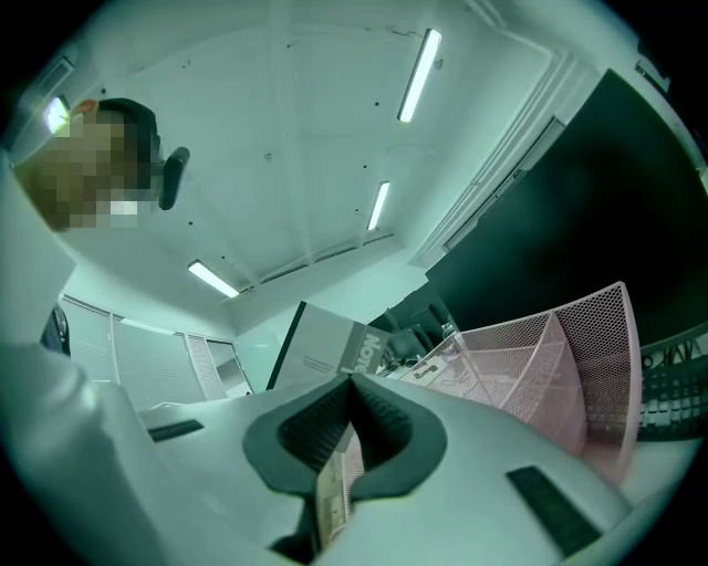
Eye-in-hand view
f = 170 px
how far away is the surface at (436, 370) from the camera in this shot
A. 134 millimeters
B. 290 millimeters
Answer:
B
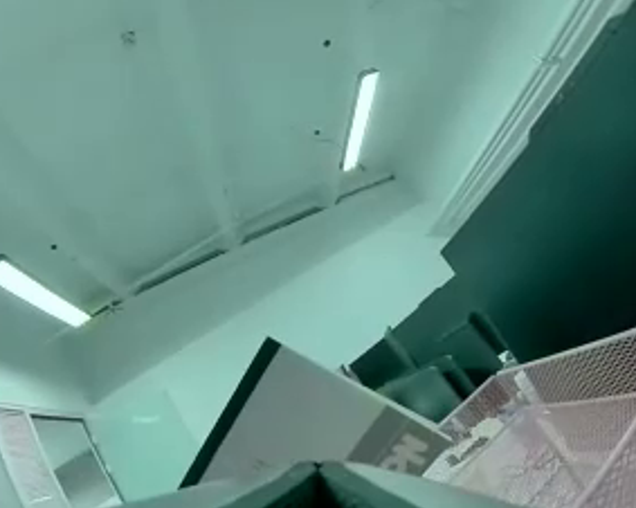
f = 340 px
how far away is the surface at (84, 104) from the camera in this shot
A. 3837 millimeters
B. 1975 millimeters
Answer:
B
